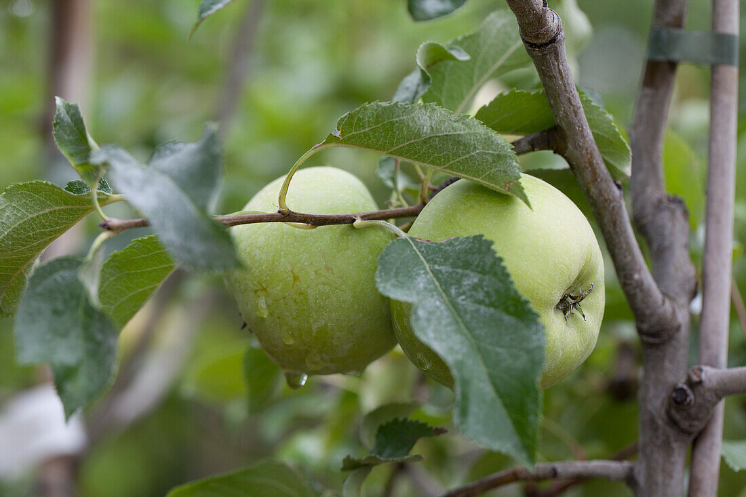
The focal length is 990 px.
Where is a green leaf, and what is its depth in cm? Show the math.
Location: (475, 334)
Endpoints: (418, 240), (532, 462)
Size in pixels = √((532 - 418)² + (462 - 240)²) = 250 px
Real size ≈ 7.5 cm
Distance from the camera = focal length × real size / size in pixels = 990 × 7.5 / 250 = 29.7 cm
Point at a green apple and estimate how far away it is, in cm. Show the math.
Location: (530, 262)
Endpoints: (438, 194), (597, 330)
Size in pixels = √((597 - 438)² + (330 - 194)²) = 209 px
Real size ≈ 7.2 cm
Distance from the camera = focal length × real size / size in pixels = 990 × 7.2 / 209 = 34.1 cm
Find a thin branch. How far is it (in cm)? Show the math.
Location: (326, 221)
Endpoints: (98, 224), (557, 146)
Size in pixels = √((557 - 98)² + (224 - 146)²) = 466 px
Real size ≈ 16.6 cm
Distance from the camera = focal length × real size / size in pixels = 990 × 16.6 / 466 = 35.3 cm
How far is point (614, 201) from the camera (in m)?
0.353
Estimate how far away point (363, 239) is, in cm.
35.9
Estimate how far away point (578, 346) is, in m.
0.348
